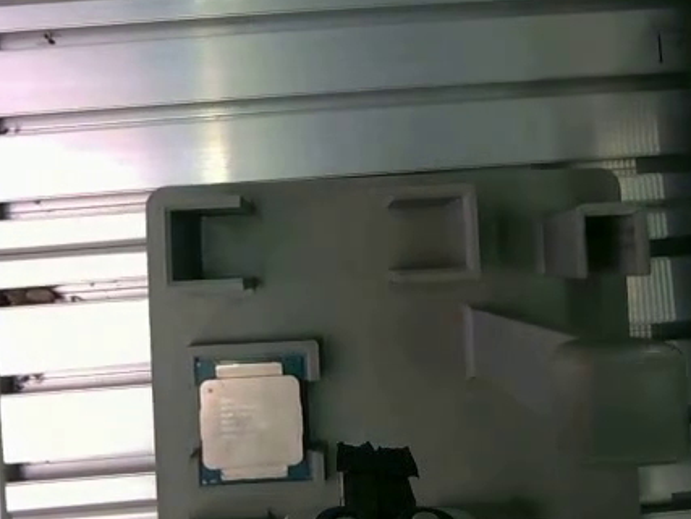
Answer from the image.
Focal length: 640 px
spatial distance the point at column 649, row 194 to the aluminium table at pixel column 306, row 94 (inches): 6.7
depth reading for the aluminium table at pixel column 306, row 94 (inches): 11.6
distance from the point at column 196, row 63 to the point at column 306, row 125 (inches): 2.3
